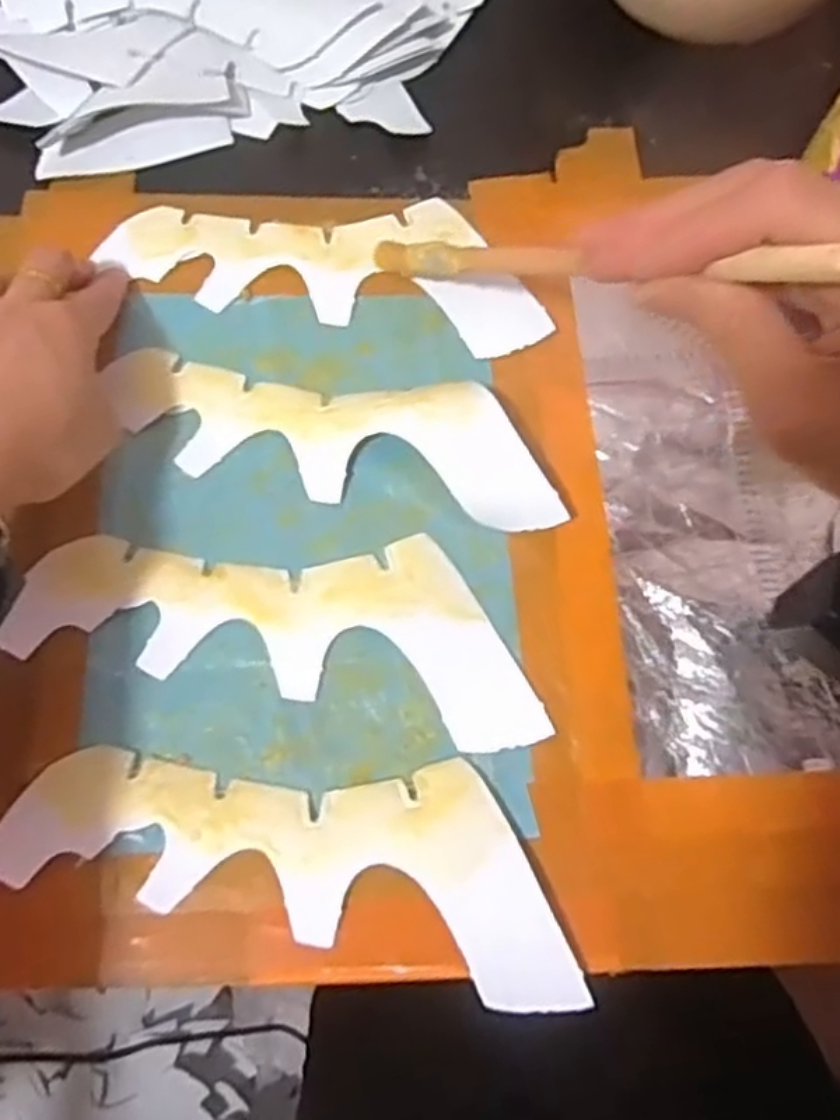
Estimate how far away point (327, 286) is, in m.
0.425
